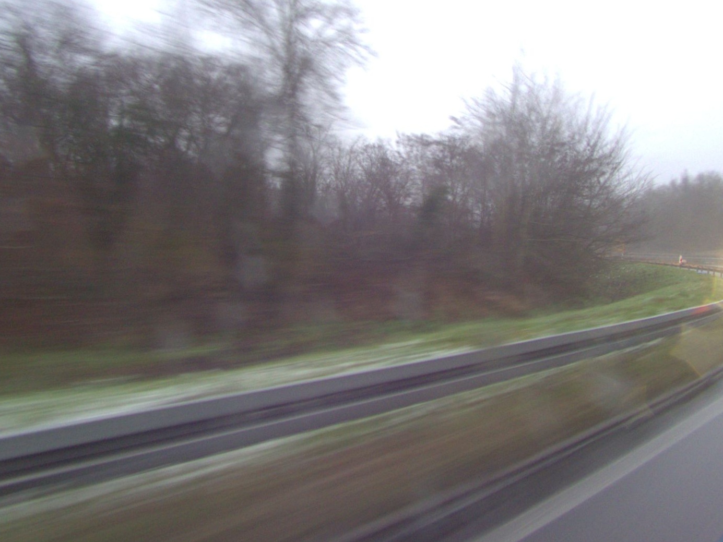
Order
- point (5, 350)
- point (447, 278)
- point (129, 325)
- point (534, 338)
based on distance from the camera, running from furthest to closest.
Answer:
1. point (447, 278)
2. point (129, 325)
3. point (5, 350)
4. point (534, 338)

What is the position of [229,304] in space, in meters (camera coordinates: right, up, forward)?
(-3.39, -0.83, 13.27)

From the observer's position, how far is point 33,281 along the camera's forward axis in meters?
9.32

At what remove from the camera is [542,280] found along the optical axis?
77.3ft

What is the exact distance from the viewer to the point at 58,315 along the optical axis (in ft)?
29.6

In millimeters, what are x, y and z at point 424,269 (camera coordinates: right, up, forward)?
(1881, 55, 15479)

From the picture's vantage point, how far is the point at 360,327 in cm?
1297

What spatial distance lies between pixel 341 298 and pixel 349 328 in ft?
6.70

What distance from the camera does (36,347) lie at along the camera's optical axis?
8.54 metres

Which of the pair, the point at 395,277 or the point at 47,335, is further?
the point at 395,277

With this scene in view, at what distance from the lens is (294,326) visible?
12.0 metres

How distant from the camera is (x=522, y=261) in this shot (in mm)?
22774

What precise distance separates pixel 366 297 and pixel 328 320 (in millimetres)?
2036

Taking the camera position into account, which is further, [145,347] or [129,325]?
[129,325]

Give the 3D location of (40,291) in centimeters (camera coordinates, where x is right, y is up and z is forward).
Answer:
(-596, -37, 945)

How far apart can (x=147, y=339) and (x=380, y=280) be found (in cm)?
703

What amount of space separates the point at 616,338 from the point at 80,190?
14.3 metres

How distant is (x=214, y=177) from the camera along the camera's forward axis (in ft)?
51.1

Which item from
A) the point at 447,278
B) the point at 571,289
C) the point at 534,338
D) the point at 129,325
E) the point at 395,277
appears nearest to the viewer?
the point at 534,338

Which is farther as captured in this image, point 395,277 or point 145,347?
point 395,277

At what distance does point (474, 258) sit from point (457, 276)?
82cm

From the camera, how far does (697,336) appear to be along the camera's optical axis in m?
8.59

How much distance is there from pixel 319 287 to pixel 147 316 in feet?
14.3
